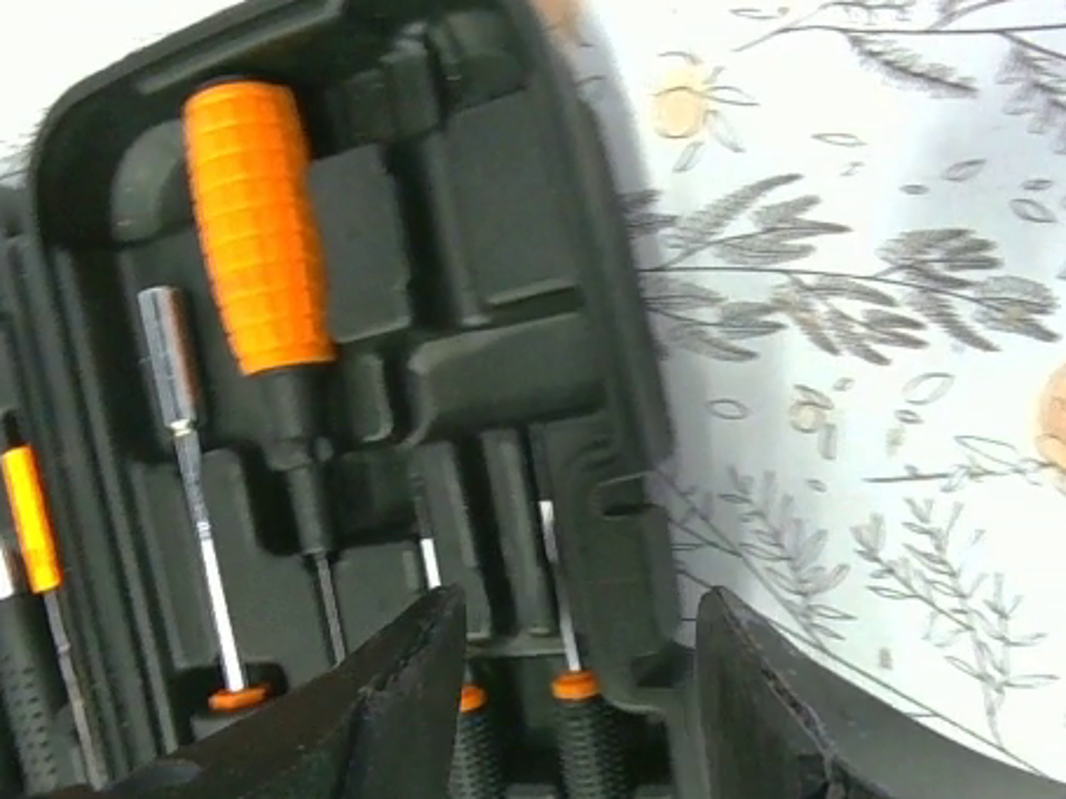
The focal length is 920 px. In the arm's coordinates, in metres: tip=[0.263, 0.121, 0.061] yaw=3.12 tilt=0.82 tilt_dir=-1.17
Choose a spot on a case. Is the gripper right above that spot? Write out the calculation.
Case: pixel (493, 378)
Going straight down, the gripper lands at: (640, 571)
Gap right in the image ≈ -0.034 m
Gap up in the image ≈ 0.035 m
Image right, in the arm's axes = (cos(yaw), sin(yaw)) = (cos(3.12), sin(3.12)) = (-1.000, 0.022)
Image up, in the arm's axes = (-sin(yaw), cos(yaw)) = (-0.022, -1.000)
Move = gap right × image right + gap up × image up = -0.034 × (-1.000, 0.022) + 0.035 × (-0.022, -1.000) = (0.033, -0.036) m
Goal = tip + move = (0.263, 0.121) + (0.033, -0.036) = (0.296, 0.085) m
Distance to move = √(0.033² + (-0.036)²) = 0.049 m
Lined up (within 0.02 m)? 0.049 ≥ 0.02, so no
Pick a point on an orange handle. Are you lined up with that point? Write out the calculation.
Orange handle: pixel (242, 130)
Going straight down, the gripper lands at: (640, 571)
Gap right in the image ≈ -0.088 m
Gap up in the image ≈ 0.088 m
Image right, in the arm's axes = (cos(yaw), sin(yaw)) = (cos(3.12), sin(3.12)) = (-1.000, 0.022)
Image up, in the arm's axes = (-sin(yaw), cos(yaw)) = (-0.022, -1.000)
Move = gap right × image right + gap up × image up = -0.088 × (-1.000, 0.022) + 0.088 × (-0.022, -1.000) = (0.086, -0.090) m
Goal = tip + move = (0.263, 0.121) + (0.086, -0.090) = (0.349, 0.031) m
Distance to move = √(0.086² + (-0.090)²) = 0.124 m
Lined up (within 0.02 m)? 0.124 ≥ 0.02, so no
